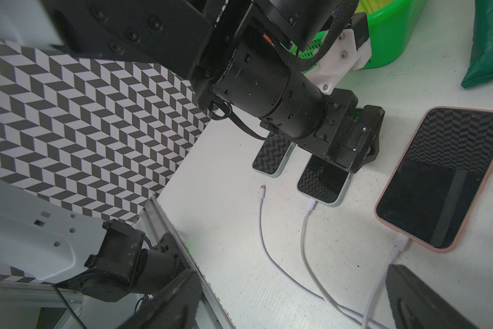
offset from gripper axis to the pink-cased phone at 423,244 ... right: 14.0 centimetres, then down: 5.6 centimetres
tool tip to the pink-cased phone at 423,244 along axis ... 6.8 centimetres
